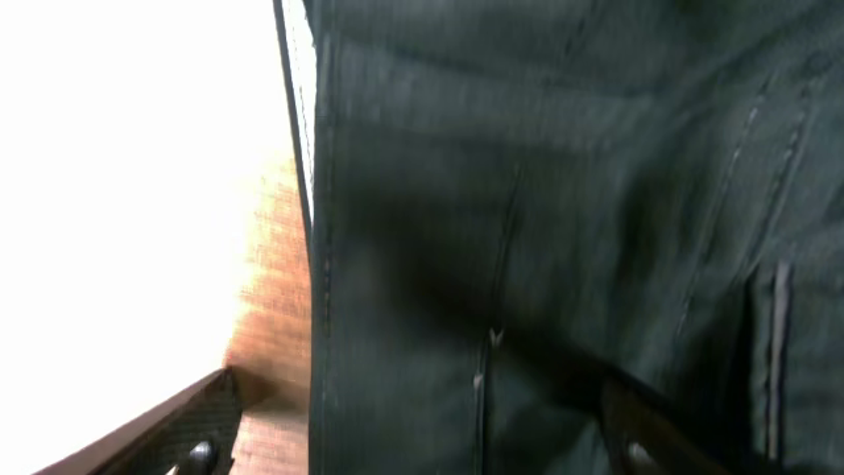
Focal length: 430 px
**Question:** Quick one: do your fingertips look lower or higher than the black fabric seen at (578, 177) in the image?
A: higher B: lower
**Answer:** B

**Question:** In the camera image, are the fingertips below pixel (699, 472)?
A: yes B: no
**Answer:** B

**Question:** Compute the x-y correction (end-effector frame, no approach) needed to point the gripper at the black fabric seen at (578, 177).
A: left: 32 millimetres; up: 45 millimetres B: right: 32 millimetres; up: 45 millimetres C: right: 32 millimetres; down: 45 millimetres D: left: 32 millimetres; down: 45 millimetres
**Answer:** B

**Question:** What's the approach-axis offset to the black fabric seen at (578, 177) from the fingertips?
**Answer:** 12 millimetres.

